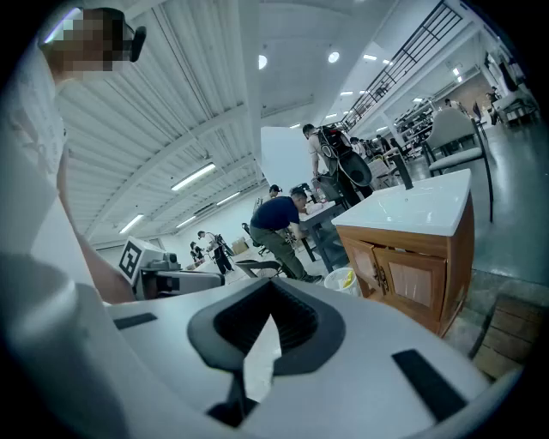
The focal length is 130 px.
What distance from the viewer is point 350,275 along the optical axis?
2.998ft

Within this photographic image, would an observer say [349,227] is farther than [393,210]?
Yes

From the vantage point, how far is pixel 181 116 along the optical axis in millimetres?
1434

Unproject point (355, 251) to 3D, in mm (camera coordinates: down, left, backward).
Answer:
(186, -435, -614)

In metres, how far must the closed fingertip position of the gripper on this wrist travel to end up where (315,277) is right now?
1.59

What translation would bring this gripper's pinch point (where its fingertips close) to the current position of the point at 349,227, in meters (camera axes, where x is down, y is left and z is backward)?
(0.000, -0.376, -0.474)

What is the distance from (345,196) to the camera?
1574mm

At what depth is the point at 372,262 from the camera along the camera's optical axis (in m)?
0.50

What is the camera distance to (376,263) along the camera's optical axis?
465mm

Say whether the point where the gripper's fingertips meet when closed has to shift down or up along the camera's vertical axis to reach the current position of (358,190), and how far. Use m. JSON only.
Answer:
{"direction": "up", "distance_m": 0.389}

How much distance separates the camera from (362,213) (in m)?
0.57

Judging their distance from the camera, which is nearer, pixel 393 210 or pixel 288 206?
pixel 393 210

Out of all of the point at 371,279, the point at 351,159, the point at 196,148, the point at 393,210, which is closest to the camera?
the point at 393,210

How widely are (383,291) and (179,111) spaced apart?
2861 mm

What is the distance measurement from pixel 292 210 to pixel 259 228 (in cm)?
41.5

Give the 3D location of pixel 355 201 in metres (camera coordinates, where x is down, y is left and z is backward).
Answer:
(-0.205, -1.055, -1.512)

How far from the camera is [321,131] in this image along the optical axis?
135.4 cm

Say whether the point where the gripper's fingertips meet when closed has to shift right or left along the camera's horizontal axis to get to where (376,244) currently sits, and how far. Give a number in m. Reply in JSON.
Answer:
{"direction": "right", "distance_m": 0.421}

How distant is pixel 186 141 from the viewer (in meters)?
1.82

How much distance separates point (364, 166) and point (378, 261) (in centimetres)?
128.5

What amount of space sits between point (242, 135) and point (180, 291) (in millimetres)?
3268

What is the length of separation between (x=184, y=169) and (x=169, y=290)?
3412 mm

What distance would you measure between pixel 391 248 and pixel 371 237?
0.332ft

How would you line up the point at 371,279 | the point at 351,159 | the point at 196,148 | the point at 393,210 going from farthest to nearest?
the point at 196,148 > the point at 351,159 > the point at 371,279 > the point at 393,210

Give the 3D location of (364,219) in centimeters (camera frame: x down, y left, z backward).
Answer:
(0.9, -39.0, -49.6)

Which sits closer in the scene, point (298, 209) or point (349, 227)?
point (349, 227)

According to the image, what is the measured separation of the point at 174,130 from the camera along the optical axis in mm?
1613
